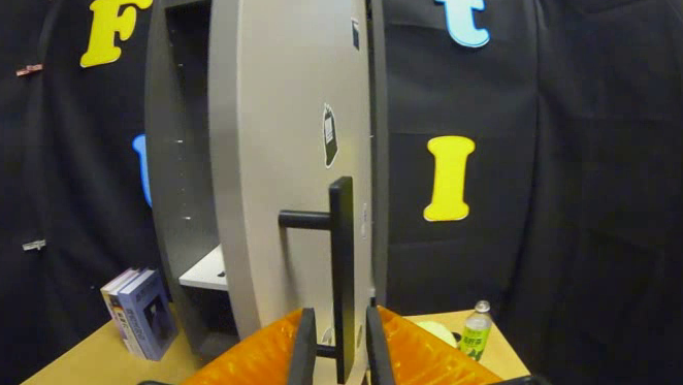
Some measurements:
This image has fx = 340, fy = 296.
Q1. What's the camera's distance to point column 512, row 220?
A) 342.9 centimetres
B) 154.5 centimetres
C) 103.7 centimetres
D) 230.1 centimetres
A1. C)

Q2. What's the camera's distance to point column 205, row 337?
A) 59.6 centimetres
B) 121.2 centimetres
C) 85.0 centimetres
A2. A)

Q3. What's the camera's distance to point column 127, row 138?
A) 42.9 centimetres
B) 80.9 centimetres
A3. B)

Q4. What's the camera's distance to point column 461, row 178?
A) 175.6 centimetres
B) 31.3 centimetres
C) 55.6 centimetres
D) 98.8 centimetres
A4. D)

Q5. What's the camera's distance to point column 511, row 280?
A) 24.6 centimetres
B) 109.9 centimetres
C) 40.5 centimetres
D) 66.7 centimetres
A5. B)

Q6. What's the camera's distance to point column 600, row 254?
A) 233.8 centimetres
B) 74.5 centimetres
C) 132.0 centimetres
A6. B)

